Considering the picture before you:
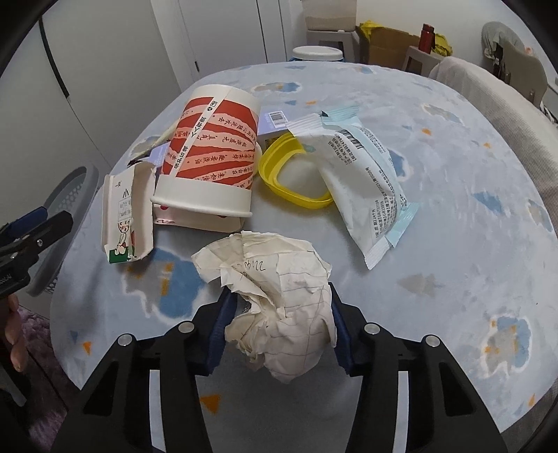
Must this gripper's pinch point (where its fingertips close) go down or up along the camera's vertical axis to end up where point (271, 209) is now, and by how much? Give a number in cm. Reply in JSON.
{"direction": "up", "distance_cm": 5.6}

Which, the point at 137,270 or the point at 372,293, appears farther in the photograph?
the point at 137,270

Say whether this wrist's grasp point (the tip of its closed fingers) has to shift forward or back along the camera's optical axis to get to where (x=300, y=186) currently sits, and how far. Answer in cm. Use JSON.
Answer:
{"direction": "forward", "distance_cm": 4.7}

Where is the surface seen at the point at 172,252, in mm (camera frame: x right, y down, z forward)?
(-87, 16, 157)

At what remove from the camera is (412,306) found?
0.114 metres

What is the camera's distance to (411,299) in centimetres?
11.7

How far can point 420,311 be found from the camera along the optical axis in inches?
4.39

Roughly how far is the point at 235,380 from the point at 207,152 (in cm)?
13.4

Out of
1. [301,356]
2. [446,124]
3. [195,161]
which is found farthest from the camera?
[446,124]

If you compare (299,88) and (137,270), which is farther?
(299,88)

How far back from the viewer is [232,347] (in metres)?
0.116

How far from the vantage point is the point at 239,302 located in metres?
0.114

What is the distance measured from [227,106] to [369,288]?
5.61 inches

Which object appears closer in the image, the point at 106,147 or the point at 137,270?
the point at 137,270

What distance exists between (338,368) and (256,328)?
0.186 feet

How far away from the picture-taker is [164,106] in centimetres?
69.0

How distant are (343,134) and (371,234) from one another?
6.4 cm

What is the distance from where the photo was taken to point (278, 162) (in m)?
0.183

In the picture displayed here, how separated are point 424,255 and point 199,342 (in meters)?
0.152

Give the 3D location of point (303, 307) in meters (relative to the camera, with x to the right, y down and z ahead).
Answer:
(0.011, 0.033, 0.092)

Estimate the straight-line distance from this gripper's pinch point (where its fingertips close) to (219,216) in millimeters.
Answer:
72

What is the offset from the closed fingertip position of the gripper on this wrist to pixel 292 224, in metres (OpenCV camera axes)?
(0.009, -0.043, 0.029)

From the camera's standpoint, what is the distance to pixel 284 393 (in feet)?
0.323

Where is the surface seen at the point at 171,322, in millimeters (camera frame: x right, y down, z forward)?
(-76, 62, 127)

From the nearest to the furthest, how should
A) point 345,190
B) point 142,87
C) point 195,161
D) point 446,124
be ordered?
point 195,161, point 345,190, point 446,124, point 142,87

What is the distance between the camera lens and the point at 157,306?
0.440 ft

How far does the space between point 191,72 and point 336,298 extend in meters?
2.129
